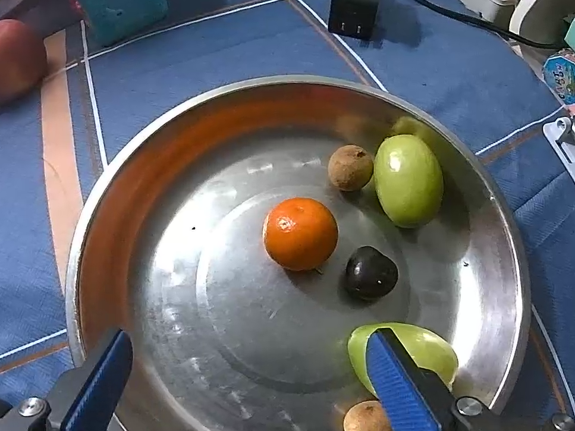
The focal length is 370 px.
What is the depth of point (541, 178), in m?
0.206
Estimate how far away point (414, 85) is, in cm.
24.1
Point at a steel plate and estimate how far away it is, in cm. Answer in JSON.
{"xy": [141, 185], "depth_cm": 19.7}
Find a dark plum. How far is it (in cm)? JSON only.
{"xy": [370, 273], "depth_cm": 17.0}
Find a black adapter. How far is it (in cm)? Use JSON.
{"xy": [354, 5], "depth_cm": 23.7}
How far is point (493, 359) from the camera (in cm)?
14.4
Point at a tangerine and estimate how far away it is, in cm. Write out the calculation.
Location: (300, 234)
Edges: (262, 235), (338, 235)
Size in the image = 338 − 262 = 76 px
Real size ≈ 3.7 cm
Distance from the camera = focal length × real size ÷ size in the image = 370 × 3.7 ÷ 76 = 18.0 cm
